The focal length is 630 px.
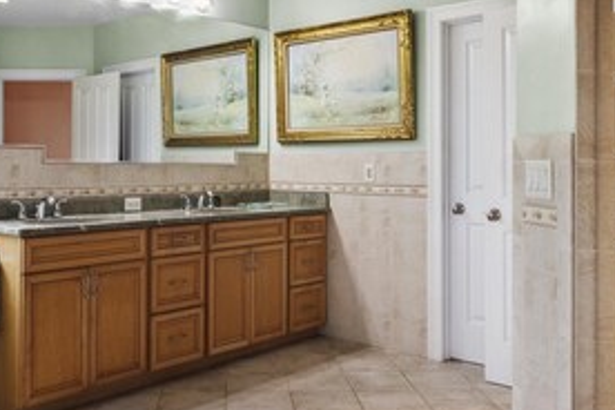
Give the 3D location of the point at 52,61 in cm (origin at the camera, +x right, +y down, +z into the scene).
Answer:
(-142, -80, 336)

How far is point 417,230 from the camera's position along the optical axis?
3984mm

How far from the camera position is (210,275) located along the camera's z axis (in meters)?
3.55

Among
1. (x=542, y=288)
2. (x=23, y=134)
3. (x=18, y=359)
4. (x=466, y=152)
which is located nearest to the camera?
(x=542, y=288)

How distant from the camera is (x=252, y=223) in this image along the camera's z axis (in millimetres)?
3794

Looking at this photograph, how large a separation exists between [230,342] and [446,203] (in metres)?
1.52

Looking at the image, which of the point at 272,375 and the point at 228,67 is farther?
the point at 228,67

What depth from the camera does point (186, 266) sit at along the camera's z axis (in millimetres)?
3416

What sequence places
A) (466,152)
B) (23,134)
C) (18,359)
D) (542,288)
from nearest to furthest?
1. (542,288)
2. (18,359)
3. (23,134)
4. (466,152)

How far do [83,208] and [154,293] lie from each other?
711 mm

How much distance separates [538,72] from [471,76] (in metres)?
1.79

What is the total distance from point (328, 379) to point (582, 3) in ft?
7.77

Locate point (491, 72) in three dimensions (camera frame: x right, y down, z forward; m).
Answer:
(1.02, -0.76, 3.66)

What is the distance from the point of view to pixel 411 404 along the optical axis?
3224mm

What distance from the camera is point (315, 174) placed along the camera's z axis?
4.37 metres

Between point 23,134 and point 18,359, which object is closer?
point 18,359

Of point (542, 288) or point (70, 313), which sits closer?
point (542, 288)

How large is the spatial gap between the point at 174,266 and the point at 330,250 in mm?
1310

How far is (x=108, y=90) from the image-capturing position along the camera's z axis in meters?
3.61

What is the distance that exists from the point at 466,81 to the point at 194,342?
2.18 metres

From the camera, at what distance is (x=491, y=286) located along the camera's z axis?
3.71m

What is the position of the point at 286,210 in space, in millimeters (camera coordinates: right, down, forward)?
(-149, 28, 4022)

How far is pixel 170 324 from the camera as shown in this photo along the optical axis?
3.35 m
